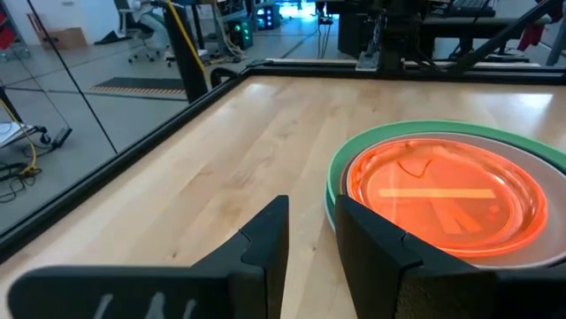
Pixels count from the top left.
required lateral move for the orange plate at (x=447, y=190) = right
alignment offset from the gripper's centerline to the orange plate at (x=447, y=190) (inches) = right 5.7; down 2.5
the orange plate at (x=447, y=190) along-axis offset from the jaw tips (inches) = 6.1
